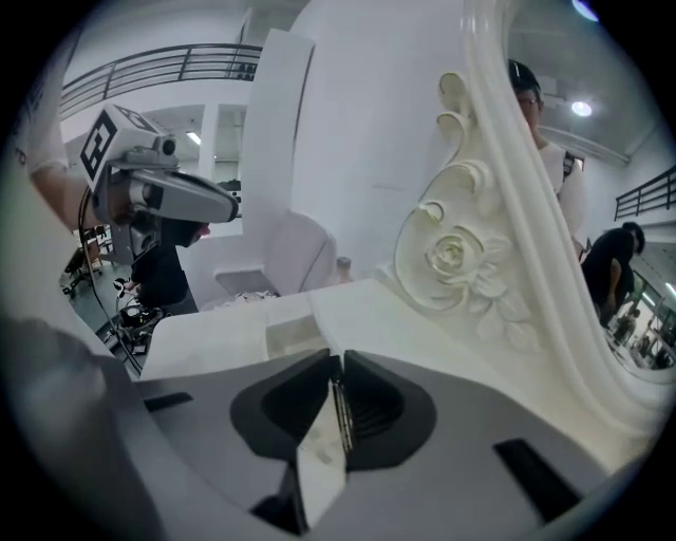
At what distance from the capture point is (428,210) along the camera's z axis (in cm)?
17.6

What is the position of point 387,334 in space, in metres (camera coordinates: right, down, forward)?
(0.056, 0.073, 0.174)

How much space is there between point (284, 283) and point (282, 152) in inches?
24.06

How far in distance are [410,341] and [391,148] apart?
0.324m

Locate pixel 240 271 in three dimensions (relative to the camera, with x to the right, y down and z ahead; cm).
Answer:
(-52.7, -0.4, 76.8)

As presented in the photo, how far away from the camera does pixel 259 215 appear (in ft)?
2.330

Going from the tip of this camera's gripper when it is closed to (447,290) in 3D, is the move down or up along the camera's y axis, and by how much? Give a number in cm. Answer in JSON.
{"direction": "up", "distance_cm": 3.1}

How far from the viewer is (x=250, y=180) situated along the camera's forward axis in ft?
2.036

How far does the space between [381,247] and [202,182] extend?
11.40 inches

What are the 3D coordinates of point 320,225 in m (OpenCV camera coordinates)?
(-0.059, -0.146, 0.489)

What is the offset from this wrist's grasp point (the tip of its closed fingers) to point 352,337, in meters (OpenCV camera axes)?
(0.021, 0.018, 0.058)

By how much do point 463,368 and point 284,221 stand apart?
2.611 ft

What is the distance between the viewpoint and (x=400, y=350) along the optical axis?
155 millimetres

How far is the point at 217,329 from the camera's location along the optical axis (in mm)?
237

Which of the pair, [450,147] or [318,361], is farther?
[450,147]

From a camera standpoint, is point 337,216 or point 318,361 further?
point 337,216

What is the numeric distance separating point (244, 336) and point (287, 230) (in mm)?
533

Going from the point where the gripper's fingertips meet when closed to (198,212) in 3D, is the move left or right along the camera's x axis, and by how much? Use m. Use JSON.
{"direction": "left", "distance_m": 0.114}

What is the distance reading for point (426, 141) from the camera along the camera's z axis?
189mm

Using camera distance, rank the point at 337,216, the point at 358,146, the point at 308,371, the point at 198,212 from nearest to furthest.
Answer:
the point at 308,371 < the point at 198,212 < the point at 358,146 < the point at 337,216

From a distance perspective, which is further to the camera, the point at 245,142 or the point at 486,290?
the point at 245,142

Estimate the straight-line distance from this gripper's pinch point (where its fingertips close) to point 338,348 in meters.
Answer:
0.050

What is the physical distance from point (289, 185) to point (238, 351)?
74.8 centimetres

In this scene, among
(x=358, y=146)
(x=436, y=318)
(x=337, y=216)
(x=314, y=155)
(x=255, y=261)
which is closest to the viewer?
(x=436, y=318)

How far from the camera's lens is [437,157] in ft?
0.597

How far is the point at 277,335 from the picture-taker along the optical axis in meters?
0.196

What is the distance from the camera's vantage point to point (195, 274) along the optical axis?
0.682 meters
